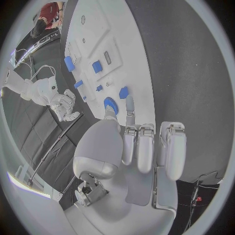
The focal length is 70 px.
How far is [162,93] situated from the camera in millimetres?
110

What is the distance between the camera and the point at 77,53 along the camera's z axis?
0.170m

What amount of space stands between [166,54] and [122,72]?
0.093m

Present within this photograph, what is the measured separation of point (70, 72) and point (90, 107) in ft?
0.802

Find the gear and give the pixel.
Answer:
[111, 104]

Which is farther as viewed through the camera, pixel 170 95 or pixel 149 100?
pixel 149 100

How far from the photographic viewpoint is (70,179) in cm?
81.0

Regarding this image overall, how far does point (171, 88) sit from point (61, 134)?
0.817m

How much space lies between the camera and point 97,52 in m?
0.140

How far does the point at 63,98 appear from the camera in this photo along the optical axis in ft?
0.706

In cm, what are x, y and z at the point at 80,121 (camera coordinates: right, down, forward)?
(-59.0, 4.8, 92.8)

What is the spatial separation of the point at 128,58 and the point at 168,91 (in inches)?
3.58

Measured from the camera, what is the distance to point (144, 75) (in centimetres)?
11.1

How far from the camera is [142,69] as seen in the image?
0.350ft

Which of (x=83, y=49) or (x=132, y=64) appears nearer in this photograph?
(x=132, y=64)

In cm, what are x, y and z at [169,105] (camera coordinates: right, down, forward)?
(10.3, -2.0, 11.0)

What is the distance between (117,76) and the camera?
15.0 cm

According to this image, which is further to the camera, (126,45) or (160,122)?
(160,122)
